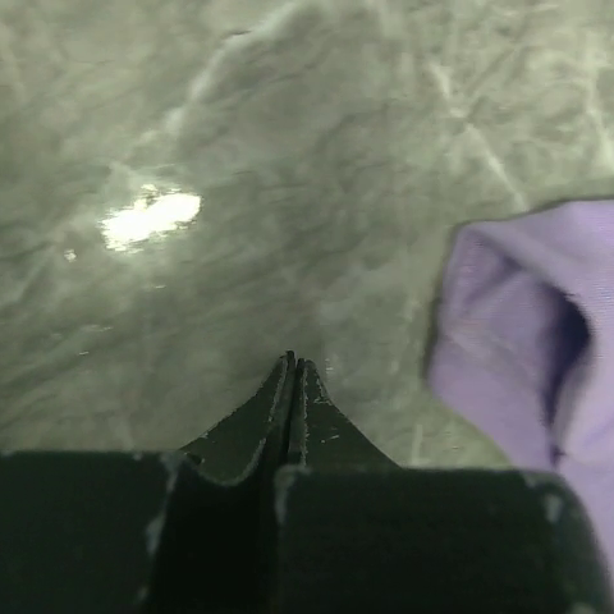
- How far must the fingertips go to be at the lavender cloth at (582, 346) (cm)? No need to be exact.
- 9 centimetres
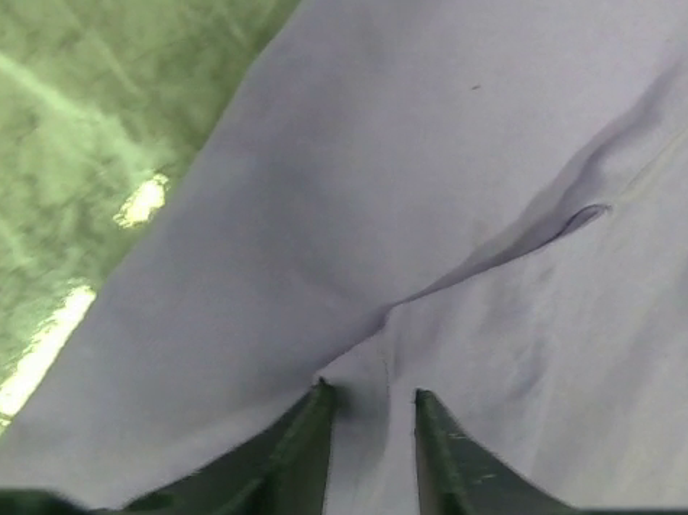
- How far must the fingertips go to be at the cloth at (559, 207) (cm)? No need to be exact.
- 8 centimetres
